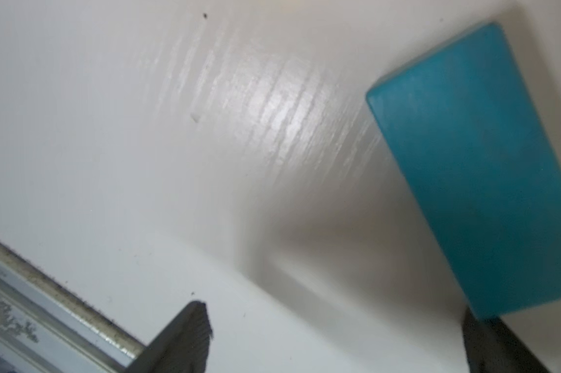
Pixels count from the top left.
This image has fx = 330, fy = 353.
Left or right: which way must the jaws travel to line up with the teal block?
right
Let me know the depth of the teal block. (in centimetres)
7.6
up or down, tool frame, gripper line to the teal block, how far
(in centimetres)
4.8 up
